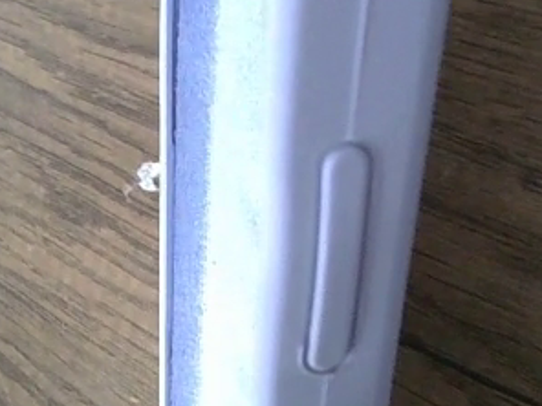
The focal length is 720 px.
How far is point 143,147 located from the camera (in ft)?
0.50

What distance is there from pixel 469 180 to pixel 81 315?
0.11 meters

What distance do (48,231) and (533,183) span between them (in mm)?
122

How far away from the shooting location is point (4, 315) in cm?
19.7

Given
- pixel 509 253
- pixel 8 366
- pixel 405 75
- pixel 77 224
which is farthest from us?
pixel 8 366

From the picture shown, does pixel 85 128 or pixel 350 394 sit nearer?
pixel 350 394

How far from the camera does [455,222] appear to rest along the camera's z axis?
10.8 centimetres

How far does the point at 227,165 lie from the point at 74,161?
0.06 meters

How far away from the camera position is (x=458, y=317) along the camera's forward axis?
10.9cm

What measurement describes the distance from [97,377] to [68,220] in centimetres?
3.9

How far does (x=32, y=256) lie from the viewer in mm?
185

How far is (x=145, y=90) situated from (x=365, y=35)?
10.8 cm

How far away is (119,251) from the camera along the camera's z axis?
0.532 ft

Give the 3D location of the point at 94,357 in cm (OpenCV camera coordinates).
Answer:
(-4.2, 3.7, 17.3)

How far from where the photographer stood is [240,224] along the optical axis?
0.13 metres

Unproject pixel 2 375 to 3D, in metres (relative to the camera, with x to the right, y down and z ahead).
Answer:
(-0.075, 0.049, 0.202)

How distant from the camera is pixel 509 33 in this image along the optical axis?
0.10 m

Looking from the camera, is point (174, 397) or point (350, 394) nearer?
point (350, 394)

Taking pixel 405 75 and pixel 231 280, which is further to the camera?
pixel 231 280

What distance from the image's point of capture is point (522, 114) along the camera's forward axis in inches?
3.94

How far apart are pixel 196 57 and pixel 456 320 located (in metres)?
0.06

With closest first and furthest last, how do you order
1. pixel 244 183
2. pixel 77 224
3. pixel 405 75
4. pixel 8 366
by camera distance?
pixel 405 75, pixel 244 183, pixel 77 224, pixel 8 366

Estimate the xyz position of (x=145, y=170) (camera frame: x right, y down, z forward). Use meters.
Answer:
(-0.026, -0.007, 0.153)
